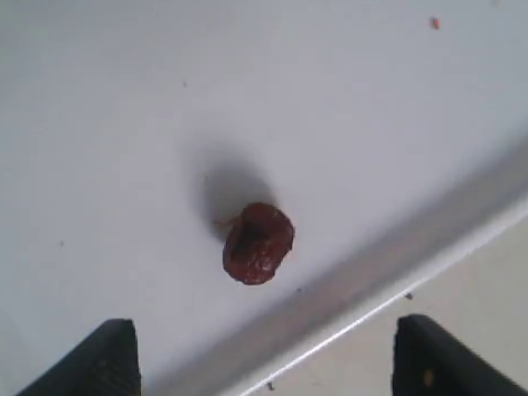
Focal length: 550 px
The side of the gripper that the tray at (102, 105) is on is the left.
To line the gripper up with the tray at (102, 105) in its own frame, it must move 3.9cm up.
